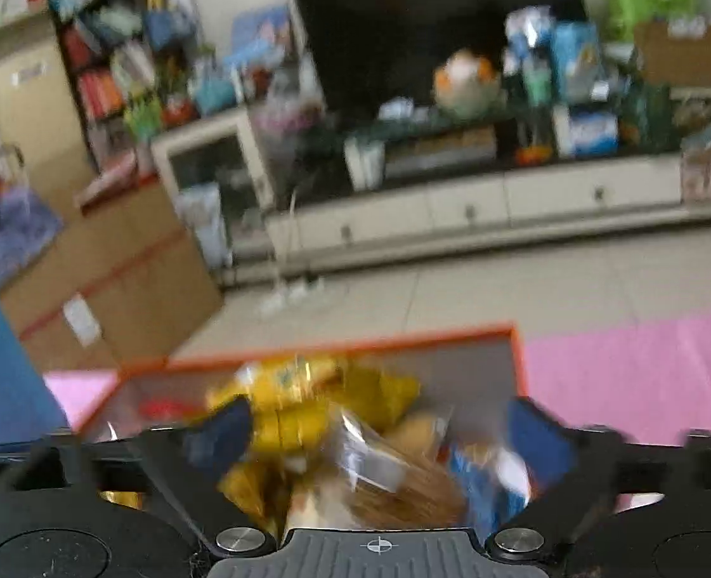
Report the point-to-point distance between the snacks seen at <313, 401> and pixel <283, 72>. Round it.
1.9 m

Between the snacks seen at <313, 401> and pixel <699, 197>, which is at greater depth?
pixel <699, 197>

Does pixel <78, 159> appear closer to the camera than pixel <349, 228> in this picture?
no

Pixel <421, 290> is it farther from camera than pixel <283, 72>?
no

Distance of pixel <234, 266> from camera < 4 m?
yes

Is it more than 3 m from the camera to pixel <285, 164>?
no

